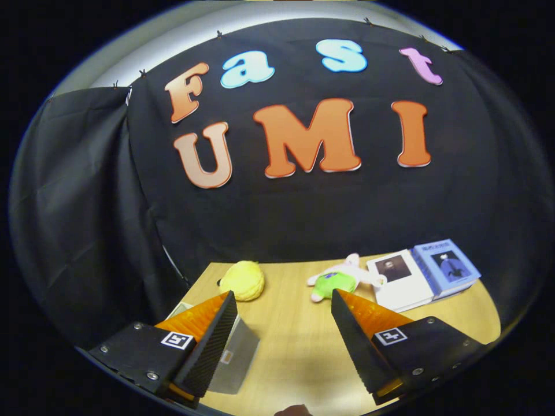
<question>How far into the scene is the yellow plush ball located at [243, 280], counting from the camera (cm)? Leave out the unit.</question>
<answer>55.8</answer>
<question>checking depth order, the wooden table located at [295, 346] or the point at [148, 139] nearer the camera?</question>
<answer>wooden table located at [295, 346]</answer>
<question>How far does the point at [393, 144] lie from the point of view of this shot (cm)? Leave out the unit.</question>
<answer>56.9</answer>
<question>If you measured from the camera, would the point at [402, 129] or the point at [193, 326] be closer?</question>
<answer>point at [193, 326]</answer>
